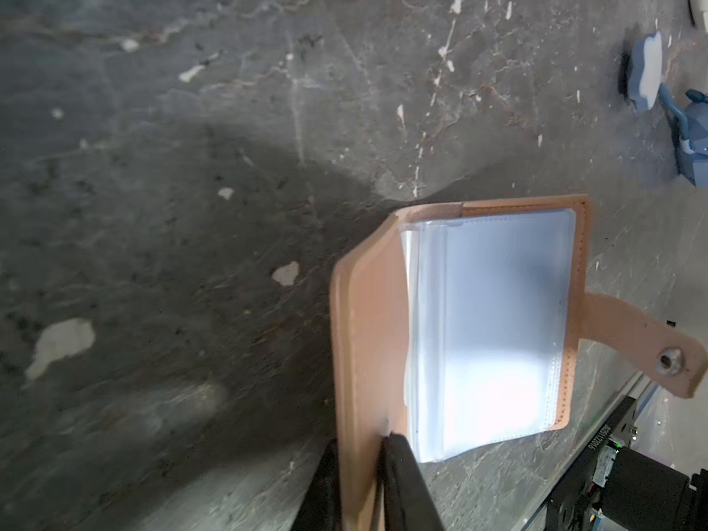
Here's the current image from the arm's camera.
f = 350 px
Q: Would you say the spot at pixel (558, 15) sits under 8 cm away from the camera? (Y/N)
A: N.
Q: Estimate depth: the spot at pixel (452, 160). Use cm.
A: It's 14.3 cm away.
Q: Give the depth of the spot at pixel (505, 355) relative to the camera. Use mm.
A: Maybe 146 mm.
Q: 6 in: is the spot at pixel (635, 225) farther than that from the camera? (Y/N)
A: Y.
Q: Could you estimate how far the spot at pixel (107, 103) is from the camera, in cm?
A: Roughly 7.4 cm from the viewpoint.
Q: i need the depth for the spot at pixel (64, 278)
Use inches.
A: 2.9 in from the camera.
